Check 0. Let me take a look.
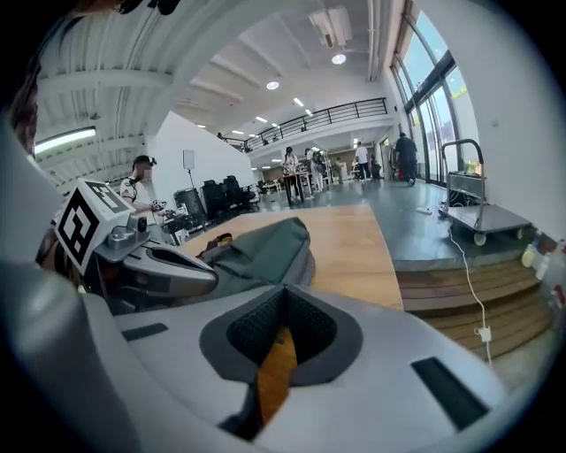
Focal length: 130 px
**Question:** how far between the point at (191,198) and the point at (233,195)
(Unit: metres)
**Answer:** Roughly 1.19 metres in a straight line.

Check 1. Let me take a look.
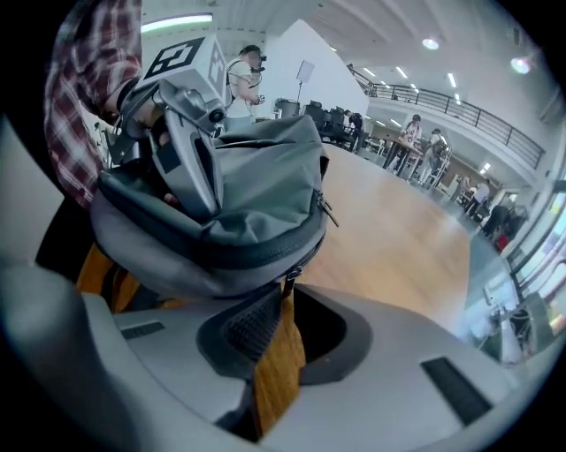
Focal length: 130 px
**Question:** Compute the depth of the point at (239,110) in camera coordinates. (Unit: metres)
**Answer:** Depth: 1.16 metres.

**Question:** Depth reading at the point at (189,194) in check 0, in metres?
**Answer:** It's roughly 2.88 metres from the lens.

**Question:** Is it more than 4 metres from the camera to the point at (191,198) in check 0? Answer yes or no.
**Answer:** No.

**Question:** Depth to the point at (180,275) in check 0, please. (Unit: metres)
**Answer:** Approximately 0.11 metres.

